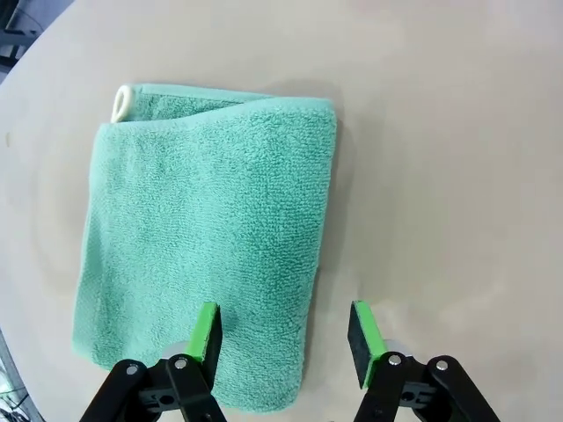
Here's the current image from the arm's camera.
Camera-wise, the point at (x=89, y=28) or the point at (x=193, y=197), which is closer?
point at (x=193, y=197)
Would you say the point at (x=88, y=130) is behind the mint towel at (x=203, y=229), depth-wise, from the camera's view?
yes
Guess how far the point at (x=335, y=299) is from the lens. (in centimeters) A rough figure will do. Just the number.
17
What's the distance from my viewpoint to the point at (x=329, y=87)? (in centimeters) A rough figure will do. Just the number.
15
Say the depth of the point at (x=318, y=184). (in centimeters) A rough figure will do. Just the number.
15
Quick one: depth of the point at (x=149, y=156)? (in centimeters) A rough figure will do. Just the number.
17
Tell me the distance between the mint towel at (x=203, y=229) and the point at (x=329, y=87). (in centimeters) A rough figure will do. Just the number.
10
